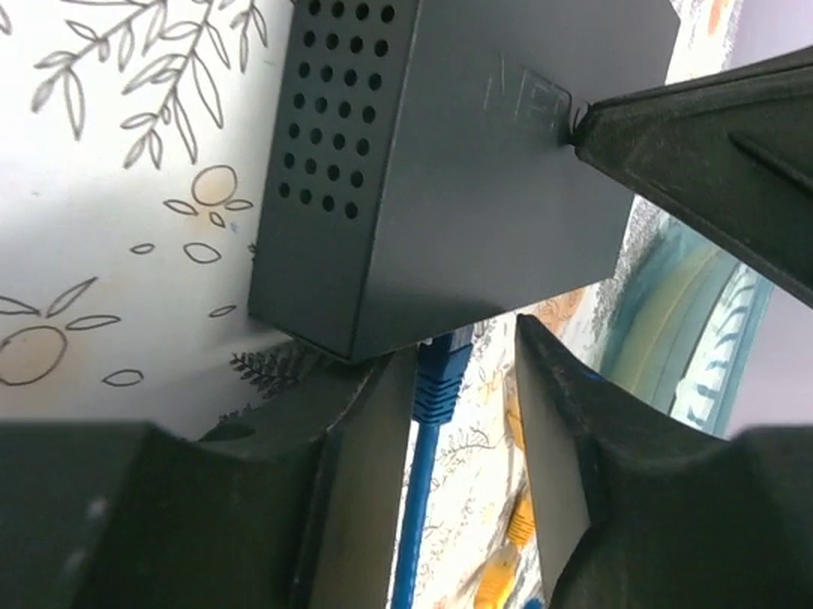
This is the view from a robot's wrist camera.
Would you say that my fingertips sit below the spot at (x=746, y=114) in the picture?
Yes.
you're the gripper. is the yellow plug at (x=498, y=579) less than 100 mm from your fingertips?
no
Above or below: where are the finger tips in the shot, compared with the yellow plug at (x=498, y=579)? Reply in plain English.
The finger tips appear above the yellow plug at (x=498, y=579) in the shot.
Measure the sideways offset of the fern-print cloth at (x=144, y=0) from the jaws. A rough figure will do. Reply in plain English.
Taken left-right from the claw, the fern-print cloth at (x=144, y=0) is located 41 mm to the left.
